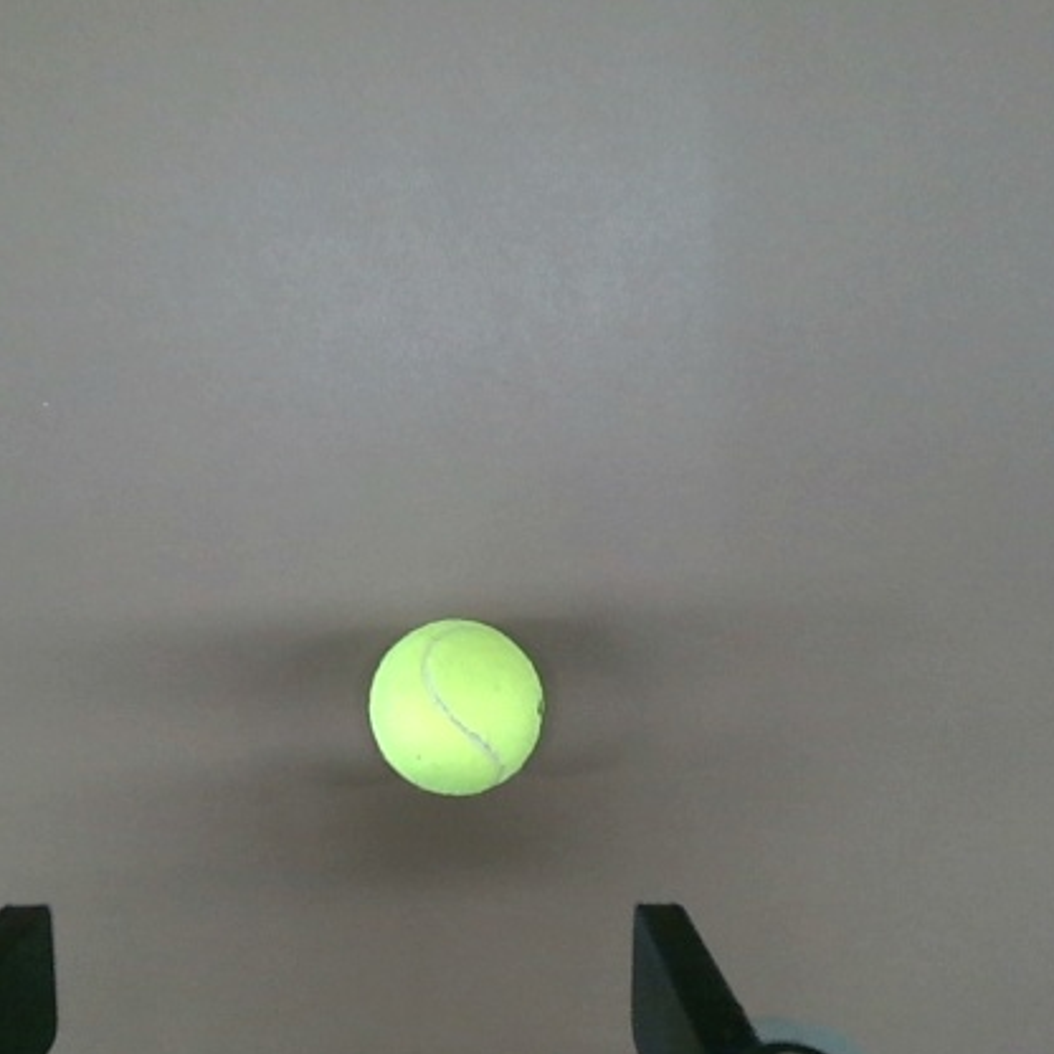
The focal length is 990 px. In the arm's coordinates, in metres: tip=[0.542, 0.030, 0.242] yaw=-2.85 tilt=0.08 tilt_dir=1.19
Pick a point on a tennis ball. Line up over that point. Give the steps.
Tennis ball: at (459, 703)
Where the gripper would land: (407, 636)
Offset right in the image ≈ 0.020 m
Offset up in the image ≈ -0.018 m
Image right, in the arm's axes = (cos(yaw), sin(yaw)) = (cos(-2.85), sin(-2.85)) = (-0.958, -0.287)
Image up, in the arm's axes = (-sin(yaw), cos(yaw)) = (0.287, -0.958)
Move = offset right × image right + offset up × image up = 0.020 × (-0.958, -0.287) + (-0.018) × (0.287, -0.958) = (-0.024, 0.012) m
Goal = tip + move = (0.542, 0.030) + (-0.024, 0.012) = (0.518, 0.042) m
Length of the move = √((-0.024)² + 0.012²) = 0.027 m
Lined up to begin with (within 0.02 m)? 0.027 ≥ 0.02, so no
